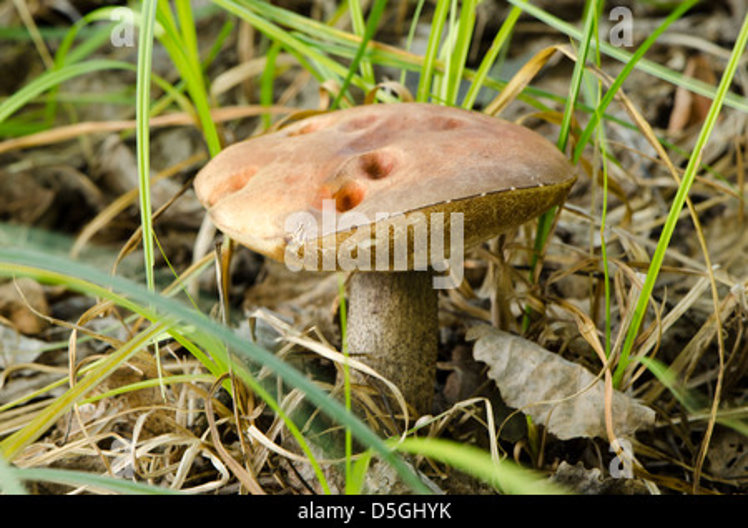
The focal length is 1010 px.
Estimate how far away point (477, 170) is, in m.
0.24
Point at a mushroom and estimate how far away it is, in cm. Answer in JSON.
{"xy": [384, 213], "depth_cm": 22.9}
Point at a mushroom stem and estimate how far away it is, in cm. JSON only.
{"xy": [396, 329], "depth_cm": 28.2}
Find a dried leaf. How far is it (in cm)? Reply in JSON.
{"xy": [556, 389], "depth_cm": 27.9}
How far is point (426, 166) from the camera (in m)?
0.24
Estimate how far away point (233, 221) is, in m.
0.24
